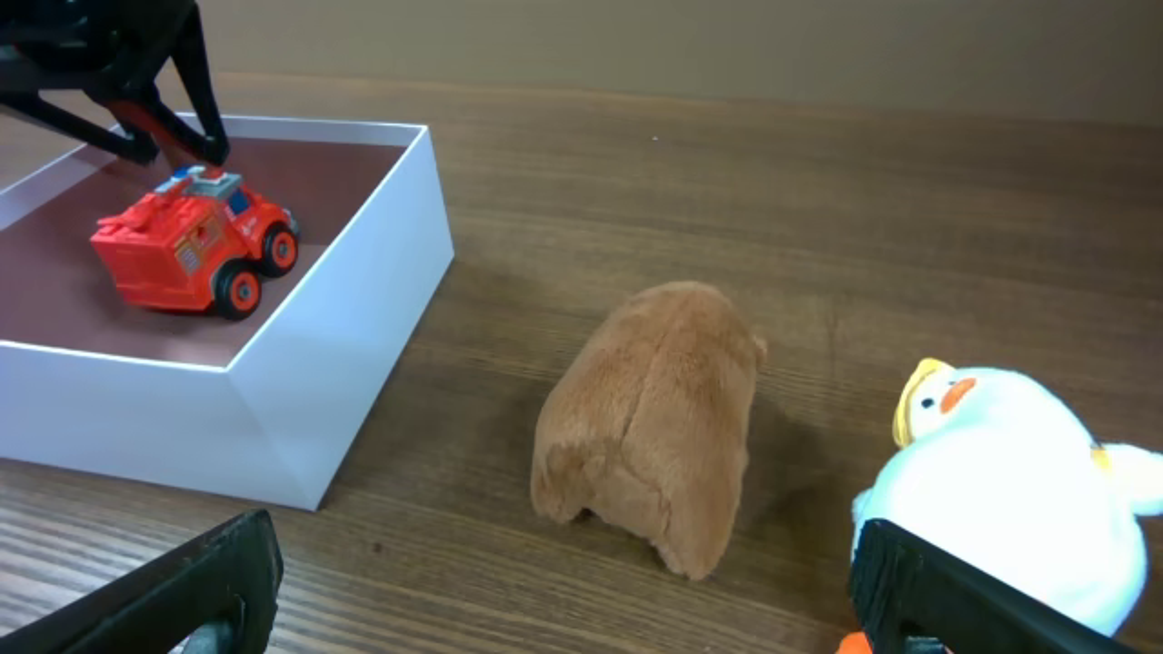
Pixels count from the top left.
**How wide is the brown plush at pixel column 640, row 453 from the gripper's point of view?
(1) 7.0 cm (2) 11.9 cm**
1

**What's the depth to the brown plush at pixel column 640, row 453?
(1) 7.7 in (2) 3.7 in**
1

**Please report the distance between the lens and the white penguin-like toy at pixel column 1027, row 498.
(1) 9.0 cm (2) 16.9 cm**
2

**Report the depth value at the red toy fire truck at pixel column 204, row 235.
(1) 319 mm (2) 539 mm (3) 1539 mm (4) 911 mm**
1

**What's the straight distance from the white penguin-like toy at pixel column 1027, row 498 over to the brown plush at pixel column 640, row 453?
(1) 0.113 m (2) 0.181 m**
1

